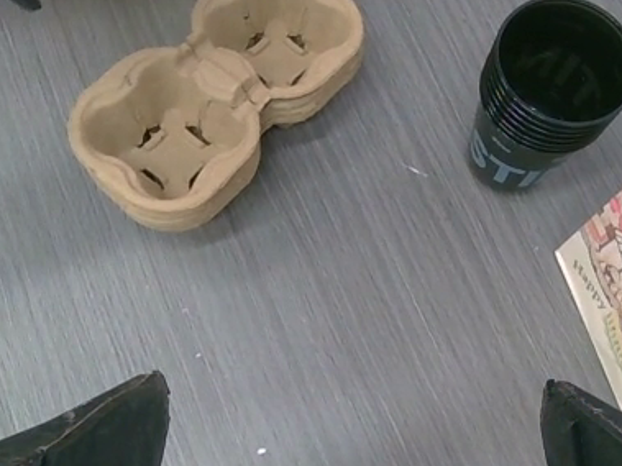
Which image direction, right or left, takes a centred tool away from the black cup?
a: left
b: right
a
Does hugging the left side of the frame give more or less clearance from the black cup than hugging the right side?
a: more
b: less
a
